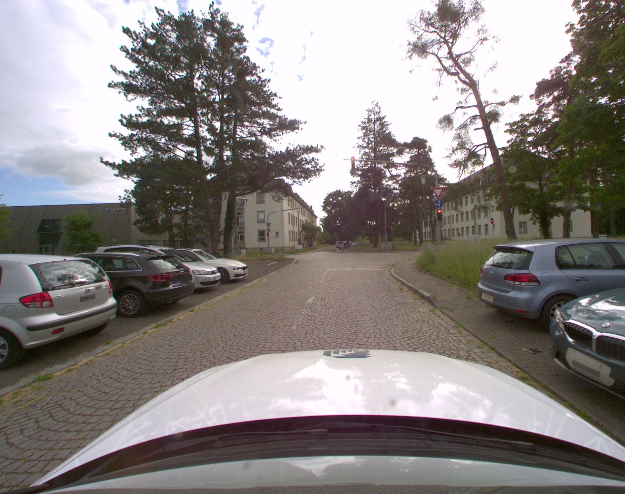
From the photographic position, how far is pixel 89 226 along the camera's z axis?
45060mm

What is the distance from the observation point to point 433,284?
886 cm

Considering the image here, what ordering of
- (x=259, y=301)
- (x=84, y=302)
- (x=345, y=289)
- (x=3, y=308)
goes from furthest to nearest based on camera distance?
(x=345, y=289), (x=259, y=301), (x=84, y=302), (x=3, y=308)

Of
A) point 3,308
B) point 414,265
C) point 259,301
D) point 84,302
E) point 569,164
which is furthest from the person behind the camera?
point 569,164

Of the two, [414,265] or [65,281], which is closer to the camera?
[65,281]

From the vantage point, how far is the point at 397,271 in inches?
528

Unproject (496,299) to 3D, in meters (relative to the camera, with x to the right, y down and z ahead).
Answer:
(3.26, 0.93, 4.75)

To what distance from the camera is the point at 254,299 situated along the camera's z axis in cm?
842

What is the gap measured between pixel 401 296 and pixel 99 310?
6558 millimetres

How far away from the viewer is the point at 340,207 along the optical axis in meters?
60.0

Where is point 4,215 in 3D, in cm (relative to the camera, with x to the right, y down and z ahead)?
(-3431, -349, 3626)

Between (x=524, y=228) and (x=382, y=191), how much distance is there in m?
28.7

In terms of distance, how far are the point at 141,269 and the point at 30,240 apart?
70.9 meters

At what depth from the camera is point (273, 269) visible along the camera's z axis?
18.4m

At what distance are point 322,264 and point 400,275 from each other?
844 cm

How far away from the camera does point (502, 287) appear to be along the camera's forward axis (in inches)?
184

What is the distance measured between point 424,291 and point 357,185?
42.9m

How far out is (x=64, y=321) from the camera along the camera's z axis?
464 centimetres

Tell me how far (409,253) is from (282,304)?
85.6 ft

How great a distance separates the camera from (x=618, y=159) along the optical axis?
15416 millimetres

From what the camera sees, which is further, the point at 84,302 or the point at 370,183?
the point at 370,183

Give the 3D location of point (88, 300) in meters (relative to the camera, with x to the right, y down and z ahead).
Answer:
(-3.56, 0.85, 5.06)
